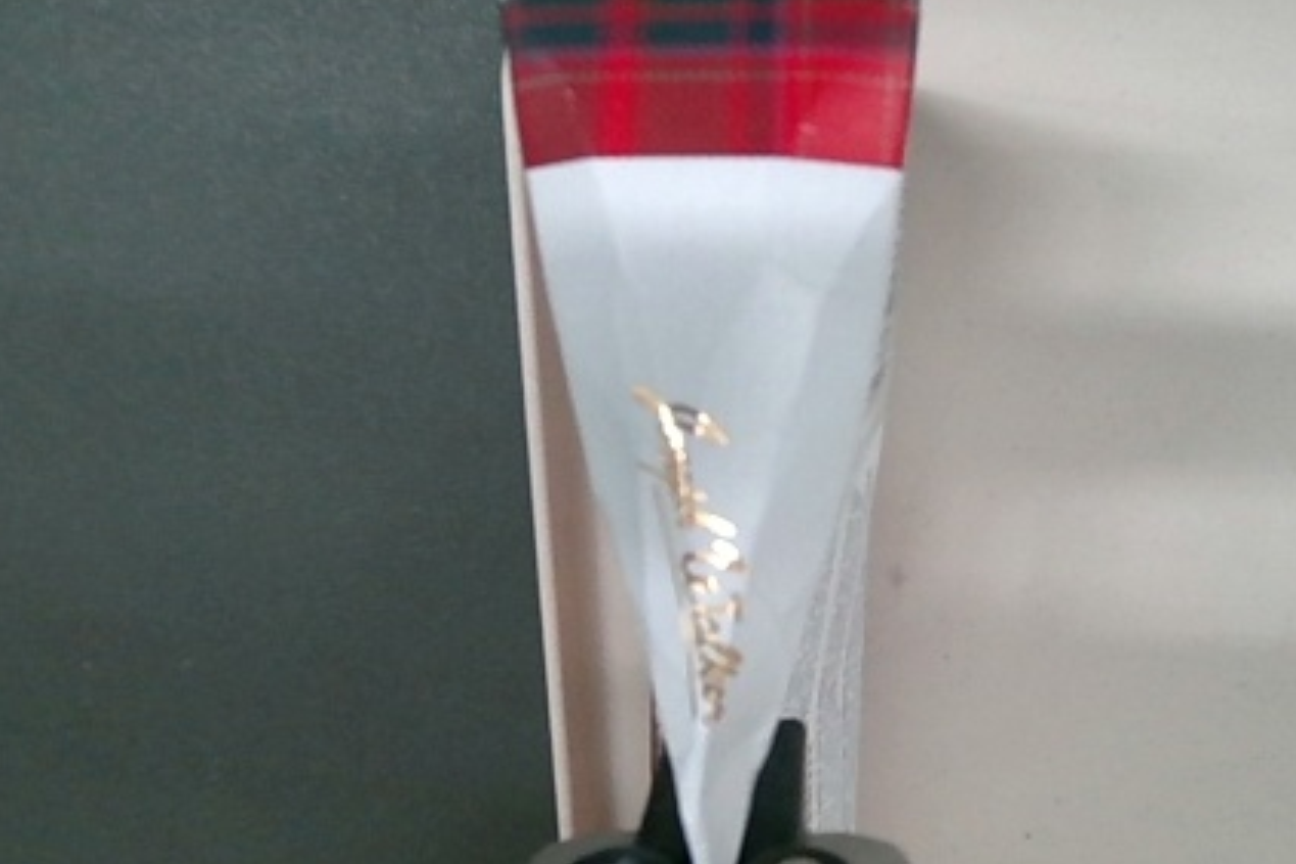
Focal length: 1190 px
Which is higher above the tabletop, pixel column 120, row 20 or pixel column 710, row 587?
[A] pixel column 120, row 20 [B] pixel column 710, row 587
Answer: [B]
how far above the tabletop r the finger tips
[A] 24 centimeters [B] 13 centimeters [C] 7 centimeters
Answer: [C]
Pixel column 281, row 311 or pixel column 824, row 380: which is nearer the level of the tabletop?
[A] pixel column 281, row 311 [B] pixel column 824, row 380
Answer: [A]
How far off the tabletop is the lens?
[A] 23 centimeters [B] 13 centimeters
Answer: [A]
